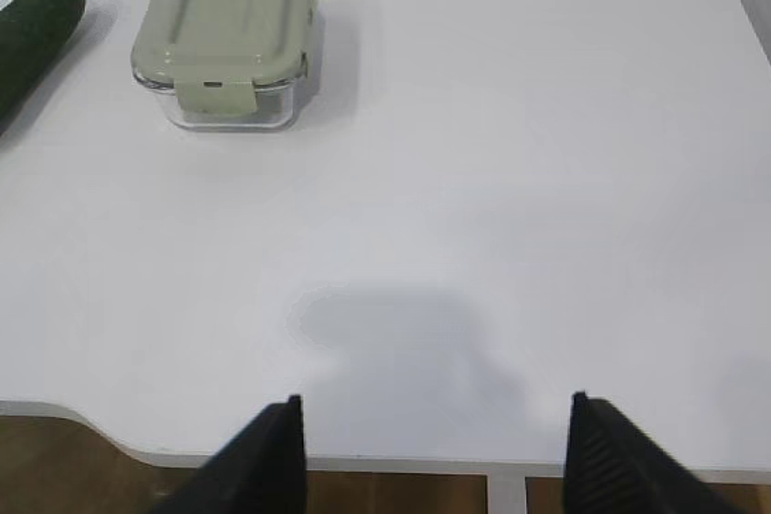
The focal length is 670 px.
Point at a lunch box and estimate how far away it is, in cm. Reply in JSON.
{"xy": [224, 58], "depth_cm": 40.3}
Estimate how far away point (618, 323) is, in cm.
37.4
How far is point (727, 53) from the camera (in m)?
0.530
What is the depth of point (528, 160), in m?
0.448
